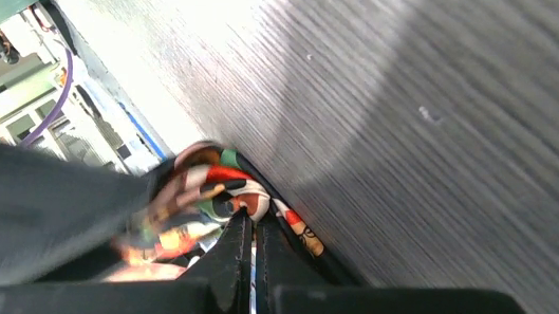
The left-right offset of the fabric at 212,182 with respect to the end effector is 1.6 centimeters left.
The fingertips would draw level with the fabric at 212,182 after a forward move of 1.0 centimeters.
